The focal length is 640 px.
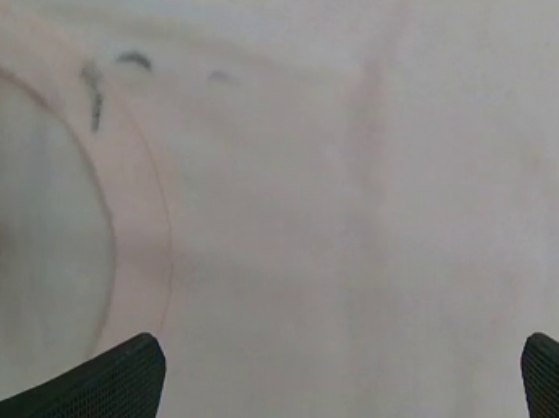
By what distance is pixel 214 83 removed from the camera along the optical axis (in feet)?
0.84

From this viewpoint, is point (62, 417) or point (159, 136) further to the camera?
point (159, 136)

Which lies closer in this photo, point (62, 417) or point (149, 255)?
point (62, 417)

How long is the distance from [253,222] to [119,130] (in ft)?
0.20

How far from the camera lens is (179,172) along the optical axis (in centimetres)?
25.4

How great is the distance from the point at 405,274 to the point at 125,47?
0.462ft

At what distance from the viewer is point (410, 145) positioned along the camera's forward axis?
26.4 centimetres

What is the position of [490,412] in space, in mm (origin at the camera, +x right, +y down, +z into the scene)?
(93, 90, 266)

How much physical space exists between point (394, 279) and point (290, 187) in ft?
0.19

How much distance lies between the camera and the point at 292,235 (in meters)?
0.26

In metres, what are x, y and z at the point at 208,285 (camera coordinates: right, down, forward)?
(-0.028, 0.031, 0.255)

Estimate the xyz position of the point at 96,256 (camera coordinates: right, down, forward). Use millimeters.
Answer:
(-68, 19, 250)

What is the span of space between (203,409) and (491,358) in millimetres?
125

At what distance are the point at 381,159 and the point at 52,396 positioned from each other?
18.2 cm

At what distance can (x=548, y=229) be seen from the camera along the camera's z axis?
27.1 centimetres

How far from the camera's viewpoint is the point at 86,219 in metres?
0.25

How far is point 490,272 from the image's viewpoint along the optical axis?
0.27m

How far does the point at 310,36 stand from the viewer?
0.855ft

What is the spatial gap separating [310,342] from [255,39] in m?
0.12

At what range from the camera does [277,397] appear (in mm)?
256
